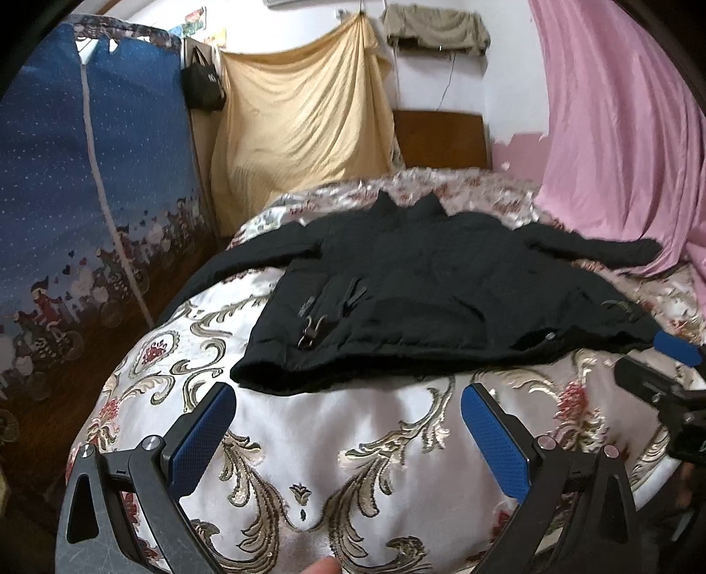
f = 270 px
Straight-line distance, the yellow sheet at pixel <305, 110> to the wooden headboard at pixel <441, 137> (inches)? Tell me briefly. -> About 38.9in.
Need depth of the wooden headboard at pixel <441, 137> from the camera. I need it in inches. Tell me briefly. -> About 63.7in.
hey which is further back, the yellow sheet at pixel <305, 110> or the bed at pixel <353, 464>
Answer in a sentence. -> The yellow sheet is further away.
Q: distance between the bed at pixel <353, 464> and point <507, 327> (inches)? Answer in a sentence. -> It comes to 8.3in.
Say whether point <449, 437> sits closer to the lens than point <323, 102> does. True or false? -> true
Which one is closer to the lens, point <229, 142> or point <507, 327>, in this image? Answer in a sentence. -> Point <507, 327> is nearer the lens.
